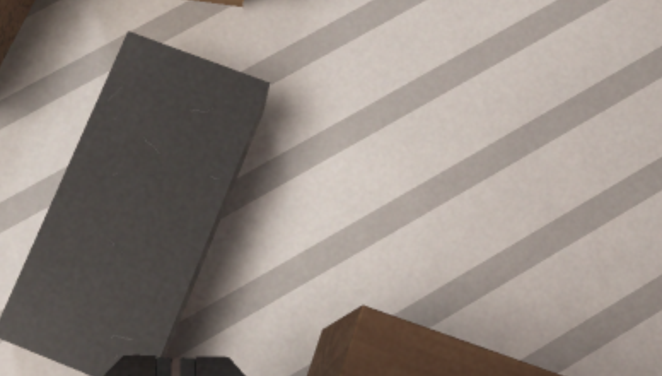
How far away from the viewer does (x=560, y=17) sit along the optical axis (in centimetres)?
17.8

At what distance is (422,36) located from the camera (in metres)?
0.172

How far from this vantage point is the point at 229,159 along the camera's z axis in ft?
0.462

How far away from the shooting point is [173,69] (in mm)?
144

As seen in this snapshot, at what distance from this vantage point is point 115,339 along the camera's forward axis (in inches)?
5.02

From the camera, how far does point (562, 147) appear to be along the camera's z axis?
169mm

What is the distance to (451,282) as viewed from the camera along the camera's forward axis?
0.515 feet

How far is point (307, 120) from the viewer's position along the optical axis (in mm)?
162
